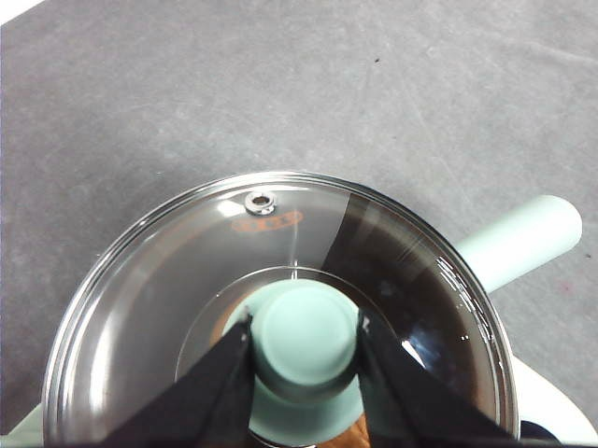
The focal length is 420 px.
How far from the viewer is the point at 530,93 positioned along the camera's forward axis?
40.8 cm

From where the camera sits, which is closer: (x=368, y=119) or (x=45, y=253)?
(x=45, y=253)

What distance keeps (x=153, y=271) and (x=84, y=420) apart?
0.054 m

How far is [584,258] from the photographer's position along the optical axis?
0.340m

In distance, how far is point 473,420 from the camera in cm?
7.1

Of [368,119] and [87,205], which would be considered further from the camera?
[368,119]

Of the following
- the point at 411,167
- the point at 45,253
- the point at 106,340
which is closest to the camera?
the point at 106,340

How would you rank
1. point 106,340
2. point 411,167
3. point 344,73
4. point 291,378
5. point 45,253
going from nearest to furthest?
point 291,378, point 106,340, point 45,253, point 411,167, point 344,73

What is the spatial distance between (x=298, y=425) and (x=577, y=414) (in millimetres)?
203

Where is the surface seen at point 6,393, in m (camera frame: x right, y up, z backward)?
(-0.188, -0.106, -0.266)

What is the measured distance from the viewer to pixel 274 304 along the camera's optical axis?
11.1 cm

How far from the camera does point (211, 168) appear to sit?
0.345 metres

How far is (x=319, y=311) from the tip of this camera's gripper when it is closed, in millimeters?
14

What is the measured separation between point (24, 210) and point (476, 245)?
1.028 ft

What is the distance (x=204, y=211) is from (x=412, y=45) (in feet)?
1.105

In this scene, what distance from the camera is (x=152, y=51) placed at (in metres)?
0.392

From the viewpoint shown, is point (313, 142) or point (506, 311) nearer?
point (506, 311)

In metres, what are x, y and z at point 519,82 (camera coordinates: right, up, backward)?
(0.207, 0.138, -0.413)

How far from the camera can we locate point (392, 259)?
0.178 m

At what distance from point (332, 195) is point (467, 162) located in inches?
9.03

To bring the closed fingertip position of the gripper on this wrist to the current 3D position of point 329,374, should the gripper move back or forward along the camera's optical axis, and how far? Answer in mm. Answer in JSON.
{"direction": "back", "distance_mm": 19}

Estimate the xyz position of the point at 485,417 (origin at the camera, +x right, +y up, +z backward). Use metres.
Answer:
(0.030, -0.033, -0.072)

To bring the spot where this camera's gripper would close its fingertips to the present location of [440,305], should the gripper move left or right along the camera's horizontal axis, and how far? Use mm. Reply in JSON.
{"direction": "right", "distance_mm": 52}

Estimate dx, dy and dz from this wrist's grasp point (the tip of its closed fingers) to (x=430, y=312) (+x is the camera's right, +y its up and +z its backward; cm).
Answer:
(4.8, -0.5, -4.6)

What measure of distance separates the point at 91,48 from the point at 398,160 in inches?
11.63

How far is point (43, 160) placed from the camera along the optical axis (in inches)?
13.26

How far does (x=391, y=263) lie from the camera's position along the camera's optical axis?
0.179 metres
